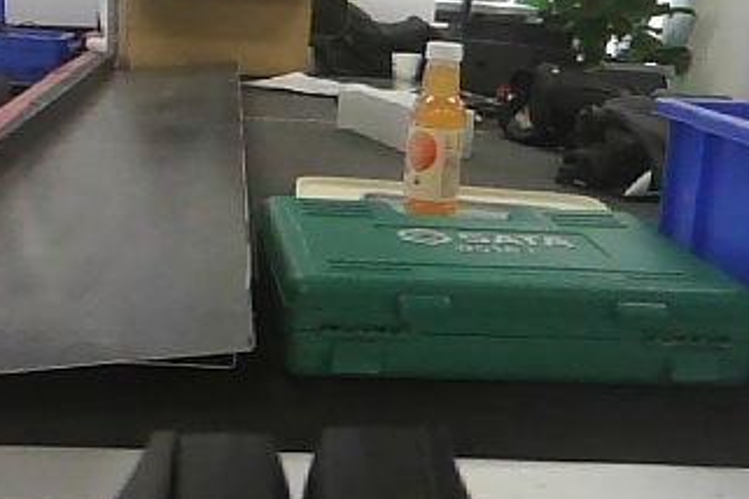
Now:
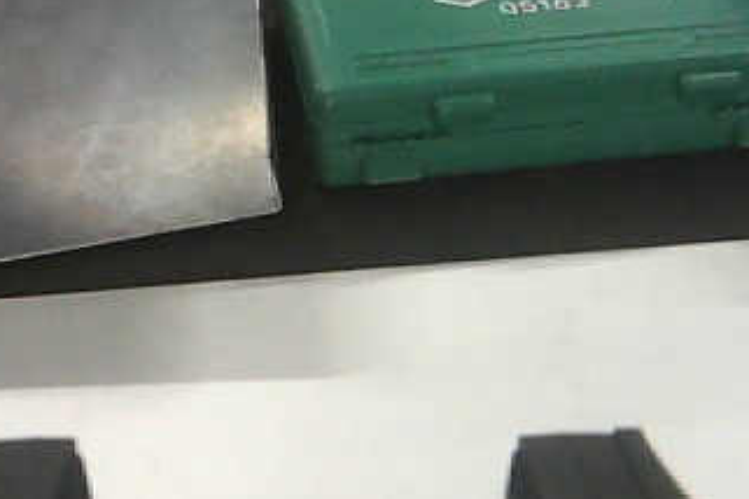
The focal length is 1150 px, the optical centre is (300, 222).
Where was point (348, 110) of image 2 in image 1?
[319, 297]
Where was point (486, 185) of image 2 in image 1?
[440, 391]
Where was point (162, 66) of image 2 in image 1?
[152, 274]
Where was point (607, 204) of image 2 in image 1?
[552, 417]
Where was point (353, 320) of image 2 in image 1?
hidden
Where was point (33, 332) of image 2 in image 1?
[0, 468]
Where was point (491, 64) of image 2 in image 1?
[448, 276]
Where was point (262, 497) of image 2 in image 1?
out of view
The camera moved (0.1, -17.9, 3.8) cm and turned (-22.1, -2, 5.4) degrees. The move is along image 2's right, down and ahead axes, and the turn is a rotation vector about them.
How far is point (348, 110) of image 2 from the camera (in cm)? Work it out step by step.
Match in image 1: (319, 297)
Lens distortion: small
Corrected for the turn = (319, 297) rotated by (22.1, 2, -5.4) degrees = (347, -164)
Parallax in y = -164 − 110 = -274 px
Pixels from centre = -164 − 222 = -386 px
Depth = (focal length × move down − pixels from centre × move ahead) ÷ parallax = (1150 × (-17.9) − (-386) × 3.8) ÷ (-274) = (-20585 − (-1466.8)) ÷ (-274) = -19118.2 ÷ (-274) = 69.8 cm
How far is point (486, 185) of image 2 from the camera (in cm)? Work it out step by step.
Match in image 1: (440, 391)
Lens distortion: small
Corrected for the turn = (440, 391) rotated by (22.1, 2, -5.4) degrees = (479, -75)
Parallax in y = -75 − 185 = -260 px
Pixels from centre = -75 − 222 = -297 px
Depth = (focal length × move down − pixels from centre × move ahead) ÷ parallax = (1150 × (-17.9) − (-297) × 3.8) ÷ (-260) = (-20585 − (-1128.6)) ÷ (-260) = -19456.4 ÷ (-260) = 74.8 cm
